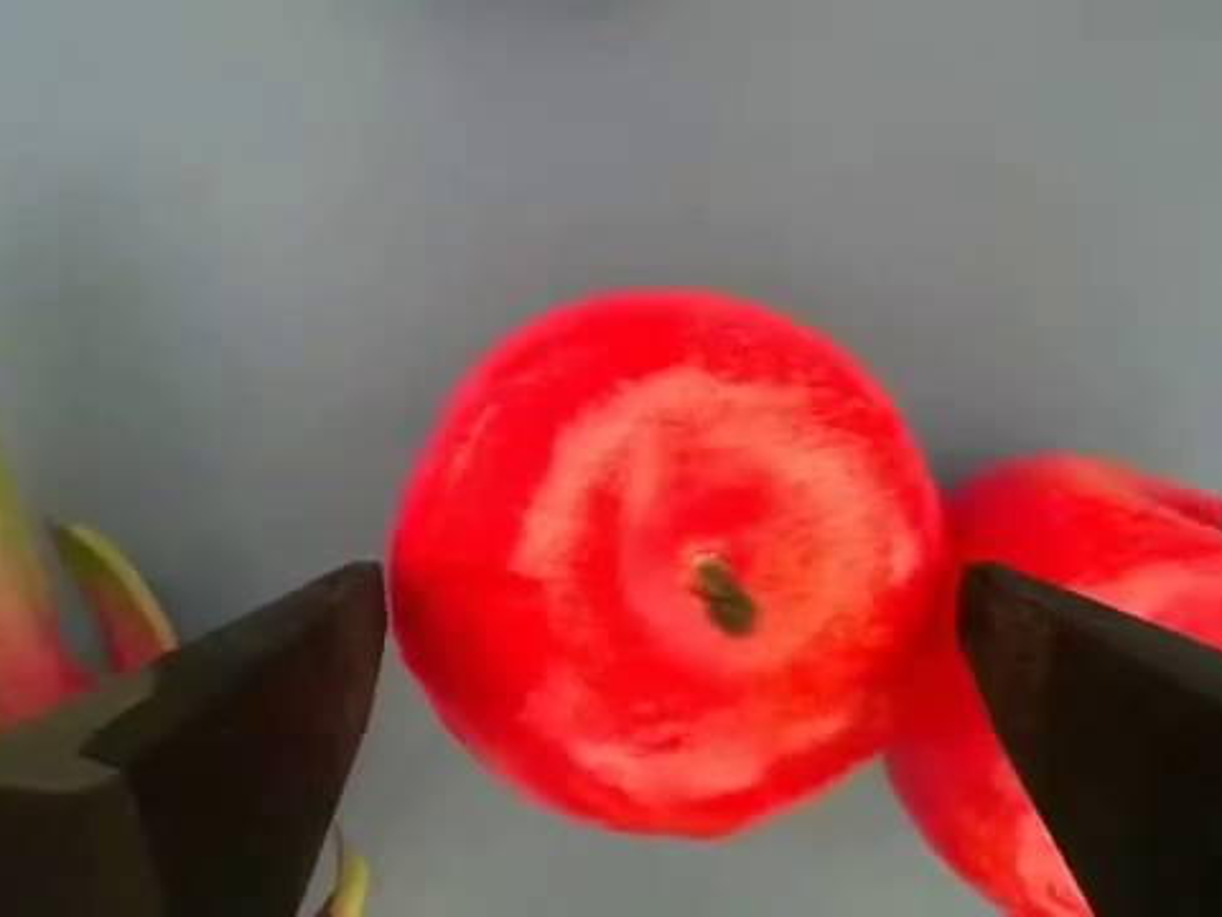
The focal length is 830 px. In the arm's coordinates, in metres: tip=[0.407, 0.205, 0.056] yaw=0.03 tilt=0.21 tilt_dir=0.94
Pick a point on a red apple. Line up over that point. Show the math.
Red apple: pixel (665, 561)
Spot straight below the gripper: (670, 610)
Offset right in the image: about -0.005 m
Offset up in the image: about 0.011 m
Image right, in the arm's axes = (cos(yaw), sin(yaw)) = (cos(0.03), sin(0.03)) = (1.000, 0.030)
Image up, in the arm's axes = (-sin(yaw), cos(yaw)) = (-0.030, 1.000)
Move = offset right * image right + offset up * image up = -0.005 * (1.000, 0.030) + 0.011 * (-0.030, 1.000) = (-0.005, 0.011) m
New position = tip + move = (0.407, 0.205) + (-0.005, 0.011) = (0.402, 0.216) m
Length of the move = sqrt((-0.005)^2 + 0.011^2) = 0.012 m
Lined up already (within 0.02 m)? 0.012 < 0.02, so yes
